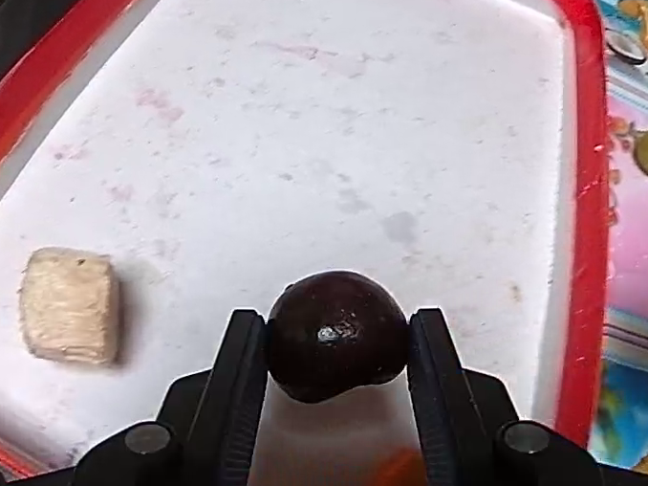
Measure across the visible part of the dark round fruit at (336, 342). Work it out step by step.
Real size: about 2.5 cm
Endpoints: (316, 275), (351, 390)
Size in pixels = sqrt((351 - 316)^2 + (390 - 275)^2) = 120 px
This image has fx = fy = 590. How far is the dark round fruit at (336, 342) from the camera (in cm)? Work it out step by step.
Distance from the camera = focal length * real size / size in pixels = 590 * 2.5 / 120 = 12.3 cm
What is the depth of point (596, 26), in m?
0.272
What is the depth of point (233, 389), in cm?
9.2
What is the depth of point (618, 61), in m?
0.307
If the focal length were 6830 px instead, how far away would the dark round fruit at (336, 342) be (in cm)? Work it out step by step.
Distance from the camera = focal length * real size / size in pixels = 6830 * 2.5 / 120 = 142.3 cm
